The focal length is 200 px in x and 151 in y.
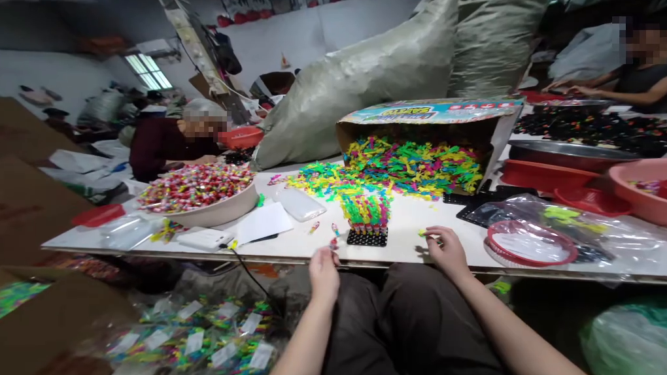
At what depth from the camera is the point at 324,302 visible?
31.5 cm

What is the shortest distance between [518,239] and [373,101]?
2.650 ft

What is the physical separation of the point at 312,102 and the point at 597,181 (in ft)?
3.172

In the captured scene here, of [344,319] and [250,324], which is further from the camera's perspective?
[250,324]

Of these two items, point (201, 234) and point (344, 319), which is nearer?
point (344, 319)

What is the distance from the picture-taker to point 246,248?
541mm

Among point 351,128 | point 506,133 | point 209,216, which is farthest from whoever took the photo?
point 351,128

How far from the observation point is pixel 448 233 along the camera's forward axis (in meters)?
0.372

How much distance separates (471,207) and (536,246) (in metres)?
0.200

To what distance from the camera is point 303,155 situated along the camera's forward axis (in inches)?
39.90

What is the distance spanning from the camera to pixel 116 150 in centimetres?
265.9

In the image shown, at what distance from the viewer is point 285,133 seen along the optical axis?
0.880 meters

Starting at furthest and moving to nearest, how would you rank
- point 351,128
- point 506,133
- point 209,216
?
point 351,128 > point 209,216 > point 506,133

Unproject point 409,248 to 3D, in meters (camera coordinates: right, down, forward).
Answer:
(0.179, 0.189, 0.457)

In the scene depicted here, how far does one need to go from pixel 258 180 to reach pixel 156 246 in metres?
0.482

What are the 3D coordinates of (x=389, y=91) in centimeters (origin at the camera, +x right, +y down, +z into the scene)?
(23.0, -51.4, 86.3)

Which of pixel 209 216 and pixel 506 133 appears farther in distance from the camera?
pixel 209 216

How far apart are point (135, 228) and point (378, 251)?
809mm

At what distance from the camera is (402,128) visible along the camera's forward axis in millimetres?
802

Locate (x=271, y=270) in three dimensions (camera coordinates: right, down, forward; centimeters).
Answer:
(-31.7, 57.4, 103.7)

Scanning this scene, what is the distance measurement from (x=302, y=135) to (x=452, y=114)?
573 mm

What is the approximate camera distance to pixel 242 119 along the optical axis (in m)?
1.786

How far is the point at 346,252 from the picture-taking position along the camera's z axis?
0.469 m
